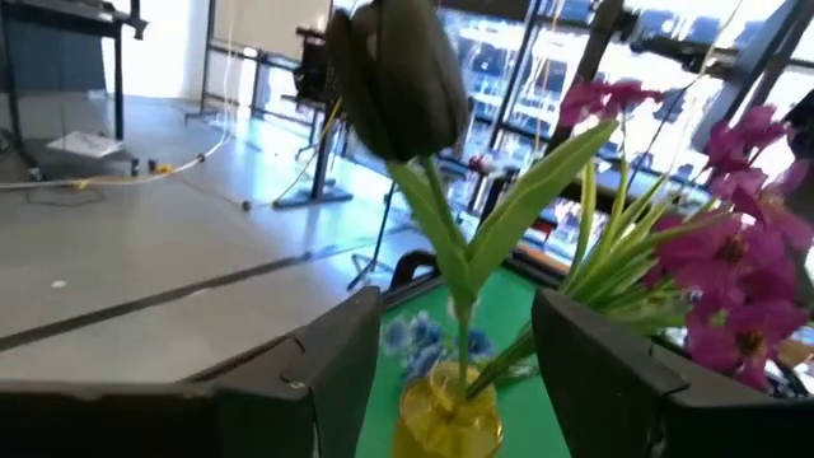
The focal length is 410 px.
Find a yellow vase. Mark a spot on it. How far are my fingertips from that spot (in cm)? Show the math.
Where the fingertips would meet: at (449, 305), depth ≈ 11.0 cm
Yellow vase: at (441, 430), depth ≈ 26.4 cm
Forward = object depth − fingertip depth = 26.4 − 11.0 = 15.4 cm
Right of the fingertips ≈ 1.0 cm
Down from the fingertips ≈ 10.8 cm
Distance = √(forward² + right² + down²) = √(15.4² + 1.0² + 10.8²) = 18.8 cm
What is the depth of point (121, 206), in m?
2.317
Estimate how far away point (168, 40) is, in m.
3.871
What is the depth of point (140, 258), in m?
1.916
